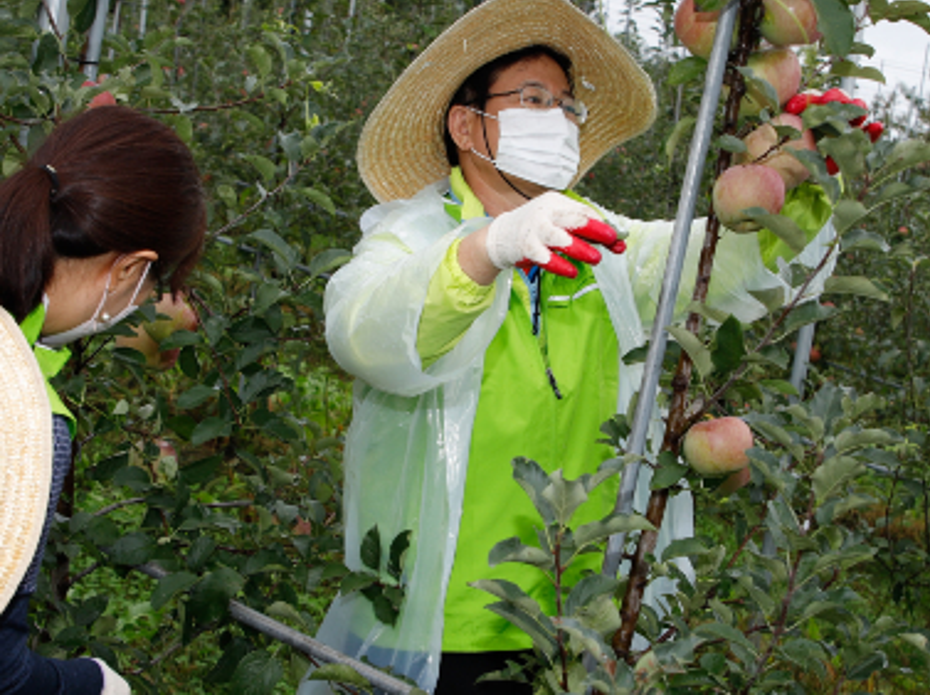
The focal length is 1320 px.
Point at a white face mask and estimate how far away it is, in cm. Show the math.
Location: (536, 146)
Edge pixels: (472, 109), (576, 163)
Size in the image = sqrt((576 - 472)**2 + (163 - 109)**2) = 117 px
Actual size ~ 15.2 cm
Distance = focal length * actual size / size in the image = 1320 * 15.2 / 117 = 171.5 cm
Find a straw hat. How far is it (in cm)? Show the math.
Location: (472, 48)
Edge pixels: (361, 134), (625, 50)
Size in the image = sqrt((625 - 361)**2 + (134 - 50)**2) = 277 px
Actual size ~ 37.5 cm
Distance = focal length * actual size / size in the image = 1320 * 37.5 / 277 = 178.7 cm
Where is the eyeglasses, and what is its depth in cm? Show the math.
Location: (546, 102)
Edge pixels: (489, 94), (585, 112)
Size in the image = sqrt((585 - 489)**2 + (112 - 94)**2) = 98 px
Actual size ~ 13.0 cm
Distance = focal length * actual size / size in the image = 1320 * 13.0 / 98 = 175.1 cm
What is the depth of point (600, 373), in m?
1.685
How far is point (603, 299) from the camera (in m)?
1.700
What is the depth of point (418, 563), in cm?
154.8
